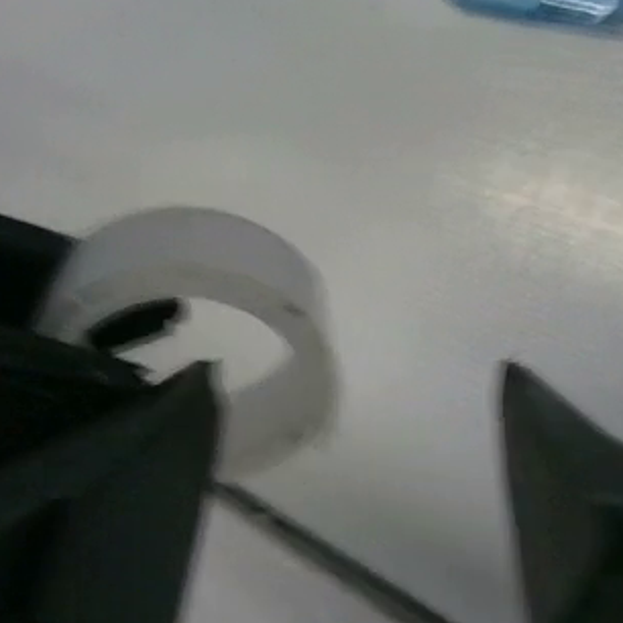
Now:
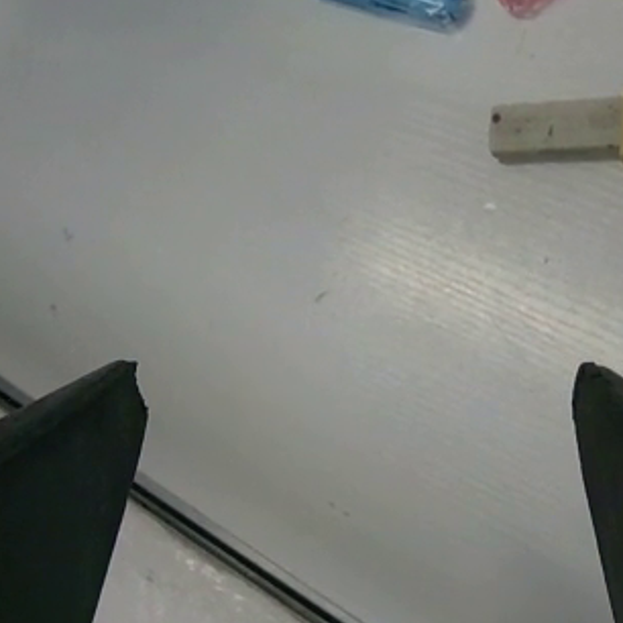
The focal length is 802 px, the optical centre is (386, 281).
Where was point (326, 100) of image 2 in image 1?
[487, 130]
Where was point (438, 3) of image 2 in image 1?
[610, 5]
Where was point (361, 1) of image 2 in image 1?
[515, 12]
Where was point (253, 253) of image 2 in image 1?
[426, 310]
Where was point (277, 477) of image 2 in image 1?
[486, 559]
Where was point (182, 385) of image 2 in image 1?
[367, 457]
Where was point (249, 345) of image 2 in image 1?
[435, 412]
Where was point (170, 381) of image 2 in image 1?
[354, 453]
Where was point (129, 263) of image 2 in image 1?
hidden
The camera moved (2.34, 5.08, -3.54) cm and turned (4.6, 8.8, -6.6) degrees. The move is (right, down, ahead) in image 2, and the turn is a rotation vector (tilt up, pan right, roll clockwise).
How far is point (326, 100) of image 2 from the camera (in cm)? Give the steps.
Match in image 1: (487, 130)
Lens distortion: small
Without the rotation = (487, 130) rotated by (-4.6, -8.8, 6.6) degrees = (376, 202)
Disparity in y = 202 - 100 = 102 px
Pixels from centre = 202 - 281 = -79 px
Depth = (focal length * move down - pixels from centre * move ahead) / disparity = (802 * 5.08 - (-79) * (-3.54)) / 102 = (4074.16 - 279.66) / 102 = 3794.5 / 102 = 37.2 cm
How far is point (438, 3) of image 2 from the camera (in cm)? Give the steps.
Match in image 1: (610, 5)
Lens distortion: small
Without the rotation = (610, 5) rotated by (-4.6, -8.8, 6.6) degrees = (503, 102)
Disparity in y = 102 - 3 = 99 px
Pixels from centre = 102 - 281 = -179 px
Depth = (focal length * move down - pixels from centre * move ahead) / disparity = (802 * 5.08 - (-179) * (-3.54)) / 99 = (4074.16 - 633.66) / 99 = 3440.5 / 99 = 34.8 cm
